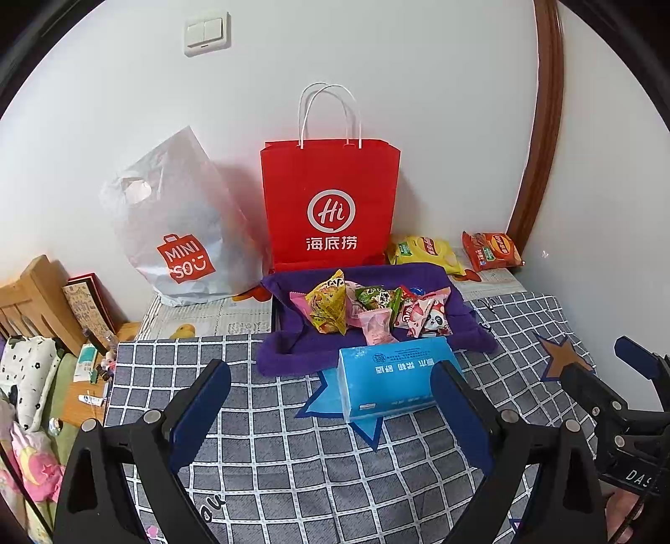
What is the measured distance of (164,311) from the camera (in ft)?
1.48

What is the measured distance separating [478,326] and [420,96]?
18.11 inches

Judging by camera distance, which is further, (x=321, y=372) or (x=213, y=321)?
(x=213, y=321)

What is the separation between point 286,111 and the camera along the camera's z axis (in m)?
0.39

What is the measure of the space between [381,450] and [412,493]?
0.07 metres

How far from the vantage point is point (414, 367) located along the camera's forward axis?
30.0 cm

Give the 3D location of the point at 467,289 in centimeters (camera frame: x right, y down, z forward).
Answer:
(30.5, -0.5, 51.7)

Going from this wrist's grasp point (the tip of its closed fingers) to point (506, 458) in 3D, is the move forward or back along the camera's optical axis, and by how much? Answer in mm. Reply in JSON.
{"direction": "back", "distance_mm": 84}

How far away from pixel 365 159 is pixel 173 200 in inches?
12.17

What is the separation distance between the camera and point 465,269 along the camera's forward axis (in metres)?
0.59

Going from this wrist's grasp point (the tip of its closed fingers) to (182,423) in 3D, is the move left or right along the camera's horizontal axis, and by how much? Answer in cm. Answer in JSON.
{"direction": "left", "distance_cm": 4.7}

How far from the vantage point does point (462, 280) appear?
545 mm

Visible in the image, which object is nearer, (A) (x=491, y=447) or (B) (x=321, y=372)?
(A) (x=491, y=447)

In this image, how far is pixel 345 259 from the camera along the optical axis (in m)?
0.50

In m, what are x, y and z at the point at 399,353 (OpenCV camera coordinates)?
(0.088, 0.080, 0.316)

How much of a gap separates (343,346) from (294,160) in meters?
0.30

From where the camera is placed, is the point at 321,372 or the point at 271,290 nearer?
the point at 321,372

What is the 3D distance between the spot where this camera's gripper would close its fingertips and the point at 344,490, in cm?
21.4

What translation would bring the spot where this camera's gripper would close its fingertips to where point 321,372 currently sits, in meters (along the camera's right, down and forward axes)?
(-0.012, 0.082, 0.228)

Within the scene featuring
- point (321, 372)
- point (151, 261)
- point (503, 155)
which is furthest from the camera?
point (503, 155)

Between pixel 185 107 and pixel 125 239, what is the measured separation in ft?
0.89

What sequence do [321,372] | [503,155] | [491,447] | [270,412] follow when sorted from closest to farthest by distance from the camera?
1. [491,447]
2. [270,412]
3. [321,372]
4. [503,155]

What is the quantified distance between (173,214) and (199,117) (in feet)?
0.69

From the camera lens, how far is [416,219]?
0.59m

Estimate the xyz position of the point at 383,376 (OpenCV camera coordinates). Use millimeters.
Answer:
(64, 102, 292)

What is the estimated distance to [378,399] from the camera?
0.892ft

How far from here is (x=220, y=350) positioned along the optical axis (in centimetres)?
37.5
